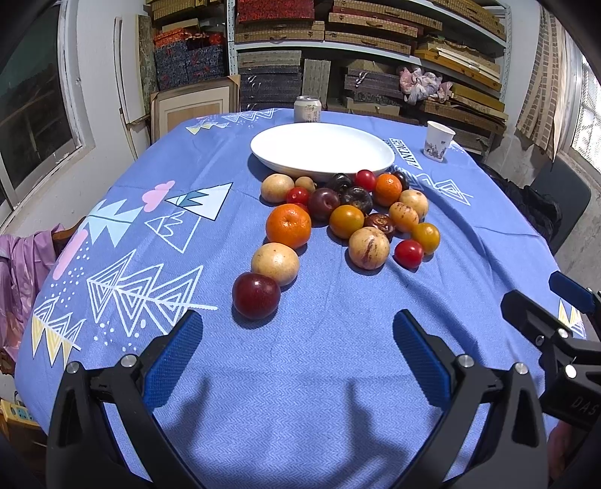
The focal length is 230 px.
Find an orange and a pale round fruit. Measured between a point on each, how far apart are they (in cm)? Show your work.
Orange: at (289, 221), depth ≈ 22.6 cm
Pale round fruit: at (274, 260), depth ≈ 20.2 cm
Difference in the image plane ≈ 3.8 cm
Depth difference = 22.6 - 20.2 = 2.4 cm
Distance = √(difference in the image plane² + depth difference²) = √(3.8² + 2.4²) = 4.5 cm
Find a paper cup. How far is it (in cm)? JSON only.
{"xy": [439, 136], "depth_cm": 40.1}
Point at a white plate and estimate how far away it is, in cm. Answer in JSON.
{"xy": [316, 150], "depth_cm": 41.8}
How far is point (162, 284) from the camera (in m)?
0.212
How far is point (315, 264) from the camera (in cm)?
23.5
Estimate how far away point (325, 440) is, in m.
0.121
